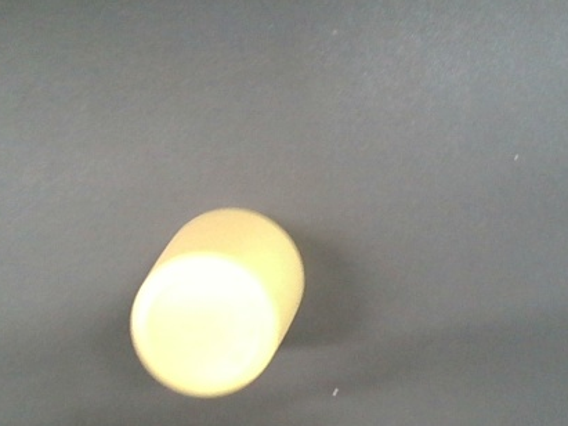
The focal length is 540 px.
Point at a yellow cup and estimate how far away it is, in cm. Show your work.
Location: (217, 299)
Opposite edges: (154, 264), (281, 340)
Apparent size = sqrt((281 - 154)**2 + (340 - 264)**2) = 148 px
True size ~ 5.7 cm
Distance = focal length * true size / apparent size = 540 * 5.7 / 148 = 20.8 cm
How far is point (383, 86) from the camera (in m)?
0.261
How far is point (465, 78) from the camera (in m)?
0.258
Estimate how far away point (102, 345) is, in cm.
29.5
